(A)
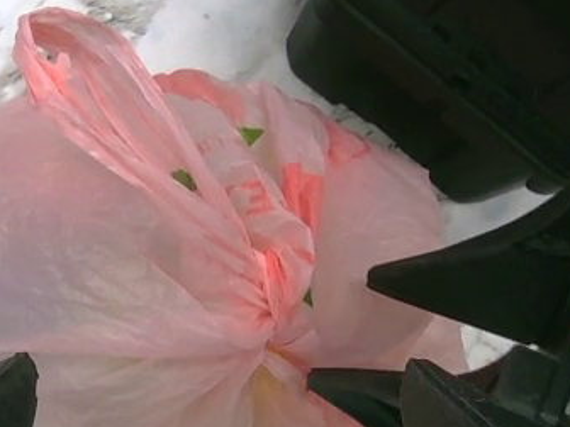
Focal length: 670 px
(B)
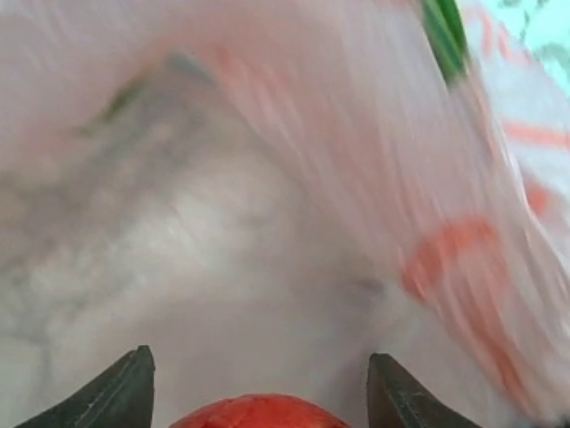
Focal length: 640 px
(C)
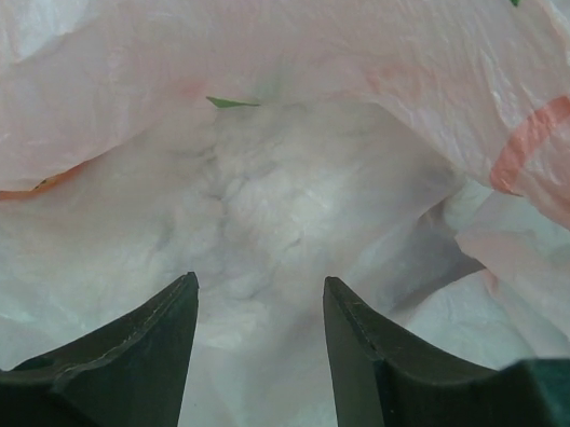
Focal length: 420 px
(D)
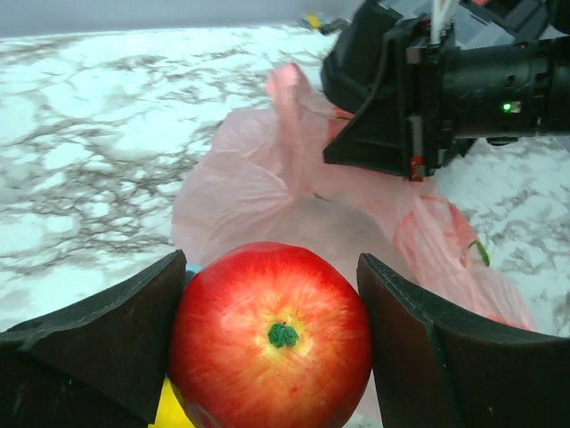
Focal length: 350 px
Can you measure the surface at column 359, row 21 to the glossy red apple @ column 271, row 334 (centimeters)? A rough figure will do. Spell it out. forty-one centimetres
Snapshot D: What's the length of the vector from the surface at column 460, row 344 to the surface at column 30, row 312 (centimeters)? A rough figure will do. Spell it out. forty-two centimetres
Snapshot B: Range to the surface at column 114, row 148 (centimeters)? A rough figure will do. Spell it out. twenty-seven centimetres
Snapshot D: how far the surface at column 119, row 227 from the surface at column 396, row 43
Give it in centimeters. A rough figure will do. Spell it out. thirty-five centimetres
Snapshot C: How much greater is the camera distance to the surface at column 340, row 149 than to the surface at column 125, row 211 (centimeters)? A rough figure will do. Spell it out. four centimetres
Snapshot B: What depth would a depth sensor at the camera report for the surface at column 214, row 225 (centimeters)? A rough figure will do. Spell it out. twenty-eight centimetres
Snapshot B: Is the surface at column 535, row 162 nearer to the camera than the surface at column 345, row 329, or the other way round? the surface at column 535, row 162
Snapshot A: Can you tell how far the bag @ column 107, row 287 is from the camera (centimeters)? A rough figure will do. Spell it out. twenty-six centimetres
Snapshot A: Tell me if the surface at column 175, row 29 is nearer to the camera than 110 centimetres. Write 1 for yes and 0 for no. 1
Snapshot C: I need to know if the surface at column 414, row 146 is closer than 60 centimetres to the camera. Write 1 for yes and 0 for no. 1
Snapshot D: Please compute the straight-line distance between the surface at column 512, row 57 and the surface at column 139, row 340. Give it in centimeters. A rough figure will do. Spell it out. twenty-four centimetres
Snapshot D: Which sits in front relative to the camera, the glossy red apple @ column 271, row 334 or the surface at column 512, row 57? the glossy red apple @ column 271, row 334
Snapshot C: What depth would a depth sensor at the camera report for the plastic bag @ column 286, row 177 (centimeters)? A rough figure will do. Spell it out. twenty-seven centimetres
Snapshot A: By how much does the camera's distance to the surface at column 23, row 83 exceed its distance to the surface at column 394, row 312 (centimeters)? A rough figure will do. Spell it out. ten centimetres
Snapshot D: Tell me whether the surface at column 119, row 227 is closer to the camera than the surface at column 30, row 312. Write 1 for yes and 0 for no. 0
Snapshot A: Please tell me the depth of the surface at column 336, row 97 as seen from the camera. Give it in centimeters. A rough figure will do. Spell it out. forty-six centimetres
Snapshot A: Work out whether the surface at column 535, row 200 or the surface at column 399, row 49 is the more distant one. the surface at column 535, row 200
